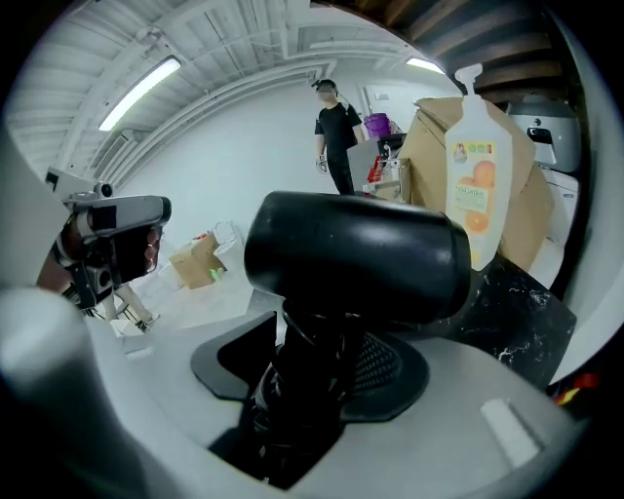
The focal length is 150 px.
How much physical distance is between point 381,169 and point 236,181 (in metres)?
2.390

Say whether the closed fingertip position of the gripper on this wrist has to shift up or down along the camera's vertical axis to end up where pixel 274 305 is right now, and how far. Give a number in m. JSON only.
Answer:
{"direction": "down", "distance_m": 0.055}

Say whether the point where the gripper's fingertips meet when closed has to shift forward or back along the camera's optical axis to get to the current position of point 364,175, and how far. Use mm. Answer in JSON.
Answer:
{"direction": "forward", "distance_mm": 880}

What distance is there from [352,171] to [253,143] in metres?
1.830

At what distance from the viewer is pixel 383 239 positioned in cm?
6.4

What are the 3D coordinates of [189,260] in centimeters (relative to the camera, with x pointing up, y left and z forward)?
(-25.8, 199.4, 200.1)

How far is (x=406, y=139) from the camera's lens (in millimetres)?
317

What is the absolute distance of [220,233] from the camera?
245.1 centimetres

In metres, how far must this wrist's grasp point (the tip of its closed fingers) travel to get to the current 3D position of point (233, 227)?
2.780

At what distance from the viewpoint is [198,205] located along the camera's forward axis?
91.00 inches

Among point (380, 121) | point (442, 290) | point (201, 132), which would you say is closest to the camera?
point (442, 290)

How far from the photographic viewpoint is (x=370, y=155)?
31.12 inches

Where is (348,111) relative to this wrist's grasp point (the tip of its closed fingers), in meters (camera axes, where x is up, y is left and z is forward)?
(1.464, -0.397, 1.110)

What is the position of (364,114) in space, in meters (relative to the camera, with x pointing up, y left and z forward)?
(2.180, -0.876, 1.904)

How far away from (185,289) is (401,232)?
337.6 cm

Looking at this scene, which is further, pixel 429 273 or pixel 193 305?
pixel 193 305

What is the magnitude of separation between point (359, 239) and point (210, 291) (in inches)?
105.32

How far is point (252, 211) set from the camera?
248.4 centimetres

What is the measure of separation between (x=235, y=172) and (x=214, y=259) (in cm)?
156.6

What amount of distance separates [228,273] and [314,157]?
2467mm

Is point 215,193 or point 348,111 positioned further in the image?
point 215,193

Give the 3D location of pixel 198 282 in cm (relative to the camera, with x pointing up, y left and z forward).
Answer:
(-65.5, 198.9, 217.8)

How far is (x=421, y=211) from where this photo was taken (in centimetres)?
6.8

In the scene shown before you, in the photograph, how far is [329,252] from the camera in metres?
0.068

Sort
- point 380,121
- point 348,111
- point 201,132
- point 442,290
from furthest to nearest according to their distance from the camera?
point 201,132, point 348,111, point 380,121, point 442,290

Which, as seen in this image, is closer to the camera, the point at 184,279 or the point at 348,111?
the point at 348,111

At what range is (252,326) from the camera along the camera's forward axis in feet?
0.226
